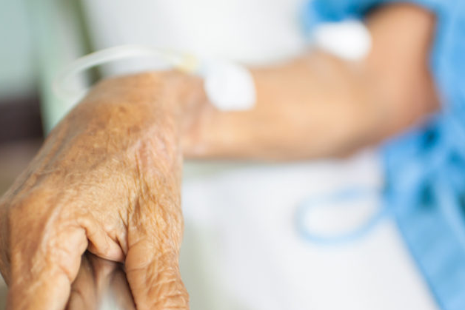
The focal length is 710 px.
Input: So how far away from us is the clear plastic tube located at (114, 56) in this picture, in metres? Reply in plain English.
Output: The distance between the lens and the clear plastic tube located at (114, 56) is 0.374 m.
